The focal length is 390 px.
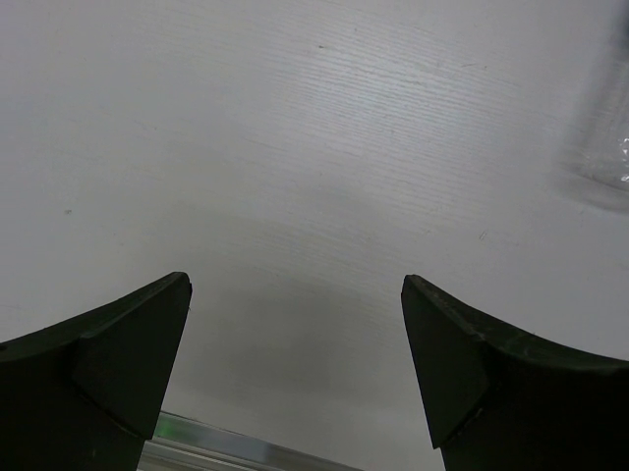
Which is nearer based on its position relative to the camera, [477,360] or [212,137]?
[477,360]

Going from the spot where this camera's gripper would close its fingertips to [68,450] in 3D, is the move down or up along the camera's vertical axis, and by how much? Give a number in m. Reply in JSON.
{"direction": "down", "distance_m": 0.027}

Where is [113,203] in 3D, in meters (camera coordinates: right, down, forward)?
(-0.141, -0.026, 0.279)

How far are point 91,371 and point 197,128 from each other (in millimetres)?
214

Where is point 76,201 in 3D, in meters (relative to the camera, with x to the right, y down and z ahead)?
(-0.169, -0.028, 0.280)

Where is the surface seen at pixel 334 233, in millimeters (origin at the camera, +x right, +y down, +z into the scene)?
(19, -4, 273)

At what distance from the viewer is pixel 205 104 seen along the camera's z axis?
266mm

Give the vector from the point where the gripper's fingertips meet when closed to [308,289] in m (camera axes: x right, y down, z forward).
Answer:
(0.006, 0.020, 0.131)

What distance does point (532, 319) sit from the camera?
0.274 meters

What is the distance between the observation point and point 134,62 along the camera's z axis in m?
0.264

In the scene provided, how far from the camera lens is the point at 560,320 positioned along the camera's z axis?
27.3 cm

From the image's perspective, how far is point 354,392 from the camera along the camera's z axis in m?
0.289

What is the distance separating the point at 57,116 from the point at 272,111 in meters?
0.155

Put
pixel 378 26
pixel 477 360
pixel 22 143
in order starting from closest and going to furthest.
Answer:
1. pixel 477 360
2. pixel 378 26
3. pixel 22 143

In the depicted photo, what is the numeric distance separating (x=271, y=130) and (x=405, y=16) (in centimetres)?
11.5

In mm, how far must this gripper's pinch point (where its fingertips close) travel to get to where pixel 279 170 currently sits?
137

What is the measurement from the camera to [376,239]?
0.272 metres

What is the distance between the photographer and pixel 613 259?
0.266 meters

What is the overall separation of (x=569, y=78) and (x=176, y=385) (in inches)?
13.90

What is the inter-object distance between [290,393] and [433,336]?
0.207 m

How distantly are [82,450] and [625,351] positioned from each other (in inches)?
13.34

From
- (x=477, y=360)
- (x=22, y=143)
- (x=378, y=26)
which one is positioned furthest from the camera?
(x=22, y=143)

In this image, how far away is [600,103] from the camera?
252 mm

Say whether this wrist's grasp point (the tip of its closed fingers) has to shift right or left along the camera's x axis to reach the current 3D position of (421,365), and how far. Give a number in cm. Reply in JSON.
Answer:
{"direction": "right", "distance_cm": 4.2}

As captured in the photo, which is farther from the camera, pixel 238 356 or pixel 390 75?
pixel 238 356

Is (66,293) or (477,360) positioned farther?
(66,293)

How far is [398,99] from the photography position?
259 mm
